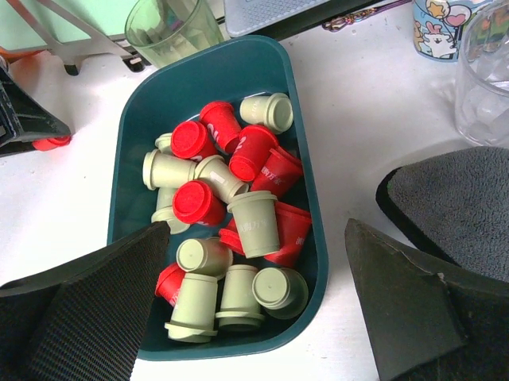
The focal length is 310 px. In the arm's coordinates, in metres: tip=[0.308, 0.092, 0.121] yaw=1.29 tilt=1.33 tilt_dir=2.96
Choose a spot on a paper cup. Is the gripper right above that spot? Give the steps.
Paper cup: at (251, 208)
Going straight down, the gripper lands at: (305, 270)
Error right in the picture ≈ -0.019 m
Error up in the picture ≈ 0.033 m
Picture right, in the arm's axes = (cos(yaw), sin(yaw)) = (cos(1.29), sin(1.29)) = (0.277, 0.961)
Picture up, in the arm's axes = (-sin(yaw), cos(yaw)) = (-0.961, 0.277)
Move = error right × picture right + error up × picture up = -0.019 × (0.277, 0.961) + 0.033 × (-0.961, 0.277) = (-0.037, -0.009) m
New position = tip + move = (0.308, 0.092) + (-0.037, -0.009) = (0.271, 0.083) m
Distance to move = √((-0.037)² + (-0.009)²) = 0.038 m
Lined up (within 0.02 m)? 0.038 ≥ 0.02, so no
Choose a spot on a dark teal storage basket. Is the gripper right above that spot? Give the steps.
Dark teal storage basket: at (244, 67)
Going straight down, the gripper lands at: (305, 270)
Error right in the picture ≈ -0.033 m
Error up in the picture ≈ 0.179 m
Picture right, in the arm's axes = (cos(yaw), sin(yaw)) = (cos(1.29), sin(1.29)) = (0.277, 0.961)
Picture up, in the arm's axes = (-sin(yaw), cos(yaw)) = (-0.961, 0.277)
Move = error right × picture right + error up × picture up = -0.033 × (0.277, 0.961) + 0.179 × (-0.961, 0.277) = (-0.181, 0.018) m
New position = tip + move = (0.308, 0.092) + (-0.181, 0.018) = (0.127, 0.110) m
Distance to move = √((-0.181)² + 0.018²) = 0.182 m
Lined up (within 0.02 m)? 0.182 ≥ 0.02, so no
